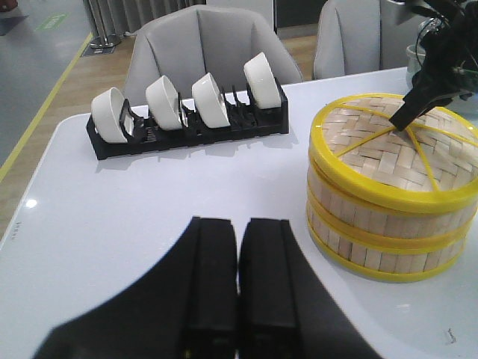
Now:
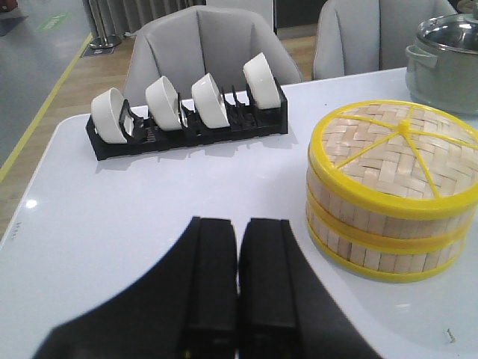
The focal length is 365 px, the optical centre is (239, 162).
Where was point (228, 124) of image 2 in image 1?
[228, 124]
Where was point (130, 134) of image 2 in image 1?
[130, 133]
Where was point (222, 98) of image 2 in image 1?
[222, 97]
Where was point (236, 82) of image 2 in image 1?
[236, 82]
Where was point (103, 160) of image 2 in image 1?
[103, 159]
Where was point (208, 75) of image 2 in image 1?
[209, 74]
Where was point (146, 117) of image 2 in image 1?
[146, 116]
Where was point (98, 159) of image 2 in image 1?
[99, 159]
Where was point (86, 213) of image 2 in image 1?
[86, 213]
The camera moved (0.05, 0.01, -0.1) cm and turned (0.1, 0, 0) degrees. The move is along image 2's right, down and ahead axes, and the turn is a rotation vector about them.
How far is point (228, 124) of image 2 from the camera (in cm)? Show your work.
In image 1: (228, 124)
Lens distortion: small
With the camera's turn undone = (228, 124) rotated by (-0.1, 0, 0) degrees = (228, 125)
Parallax in y = 125 − 124 = 1 px, too small to triangulate
Depth by eye ≈ 75.4 cm
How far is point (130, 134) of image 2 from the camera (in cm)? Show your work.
In image 1: (130, 133)
Lens distortion: small
With the camera's turn undone = (130, 133) rotated by (-0.1, 0, 0) degrees = (130, 134)
Parallax in x = 130 − 130 = 0 px, too small to triangulate
Depth by eye ≈ 76.1 cm
